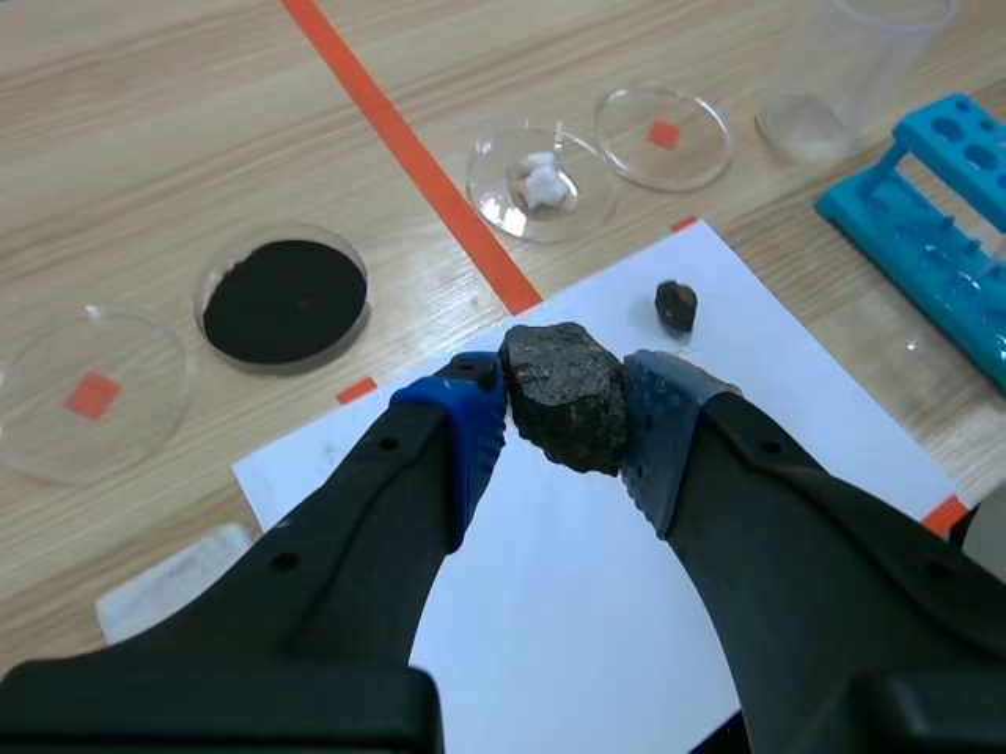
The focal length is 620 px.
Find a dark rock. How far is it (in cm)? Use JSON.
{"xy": [563, 385], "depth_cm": 14.6}
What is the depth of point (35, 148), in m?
0.361
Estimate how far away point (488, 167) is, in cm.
37.9
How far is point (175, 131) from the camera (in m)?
0.374
